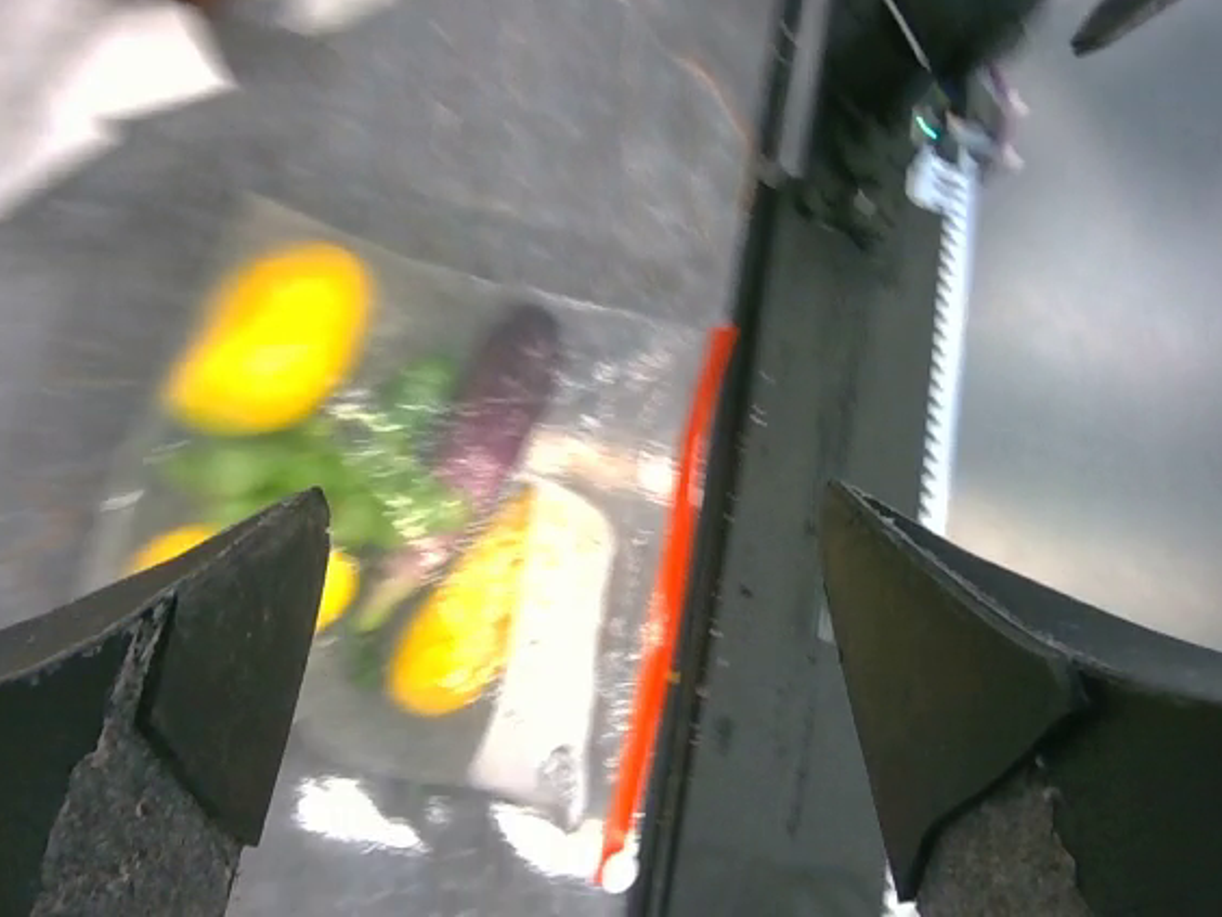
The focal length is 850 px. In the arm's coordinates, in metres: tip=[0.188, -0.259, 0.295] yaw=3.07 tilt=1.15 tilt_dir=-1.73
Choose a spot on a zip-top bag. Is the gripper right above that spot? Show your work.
Zip-top bag: at (419, 551)
Going straight down, the gripper lands at: (482, 578)
Offset right in the picture ≈ -0.027 m
Offset up in the picture ≈ 0.011 m
Picture right, in the arm's axes = (cos(yaw), sin(yaw)) = (cos(3.07), sin(3.07)) = (-0.997, 0.072)
Picture up, in the arm's axes = (-sin(yaw), cos(yaw)) = (-0.072, -0.997)
Move = offset right × picture right + offset up × picture up = -0.027 × (-0.997, 0.072) + 0.011 × (-0.072, -0.997) = (0.026, -0.013) m
Target = tip + move = (0.188, -0.259) + (0.026, -0.013) = (0.214, -0.272) m
Length of the move = √(0.026² + (-0.013)²) = 0.029 m
Lined up (within 0.02 m)? 0.029 ≥ 0.02, so no
